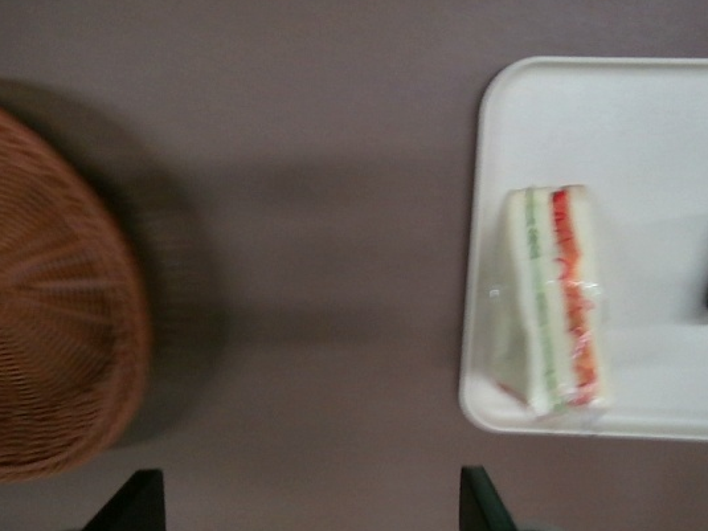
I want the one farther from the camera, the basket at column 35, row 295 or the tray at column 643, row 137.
basket

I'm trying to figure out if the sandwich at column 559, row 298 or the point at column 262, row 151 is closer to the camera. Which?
sandwich at column 559, row 298

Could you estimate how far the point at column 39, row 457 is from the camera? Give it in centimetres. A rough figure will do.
40

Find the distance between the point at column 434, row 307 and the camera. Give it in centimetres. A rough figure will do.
38

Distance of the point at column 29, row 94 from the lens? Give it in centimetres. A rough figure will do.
37

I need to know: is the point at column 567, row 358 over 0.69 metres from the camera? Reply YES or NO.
NO.

